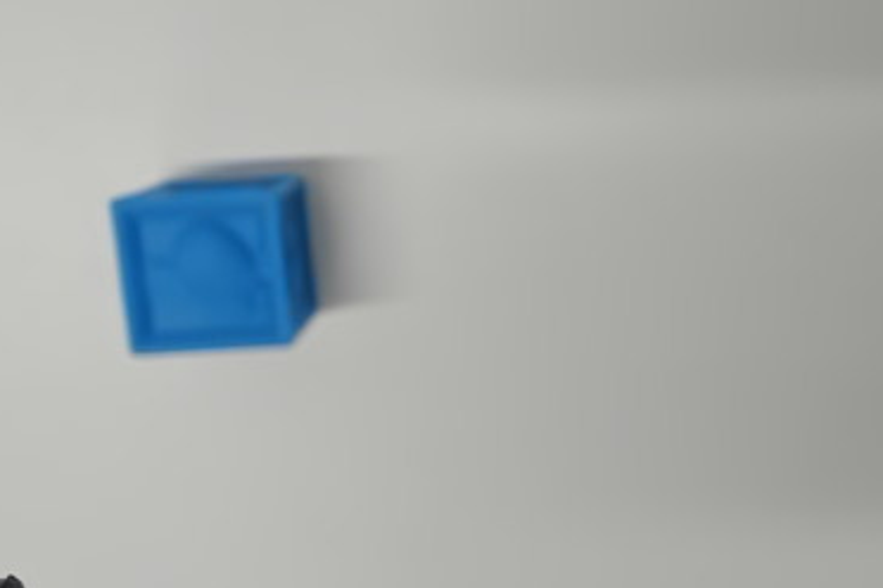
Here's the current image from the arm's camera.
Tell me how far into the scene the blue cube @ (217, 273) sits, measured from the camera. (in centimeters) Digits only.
40.0
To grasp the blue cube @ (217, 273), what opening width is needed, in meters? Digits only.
0.063
